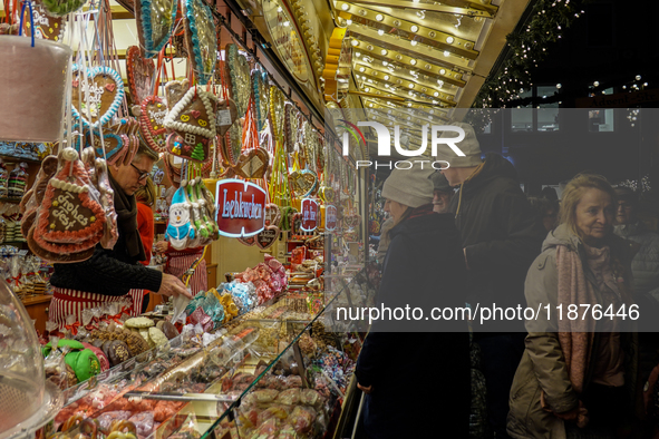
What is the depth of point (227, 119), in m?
1.820
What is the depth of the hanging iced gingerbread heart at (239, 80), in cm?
210.9
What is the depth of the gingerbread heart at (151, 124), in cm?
171.6
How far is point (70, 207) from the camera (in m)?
0.979
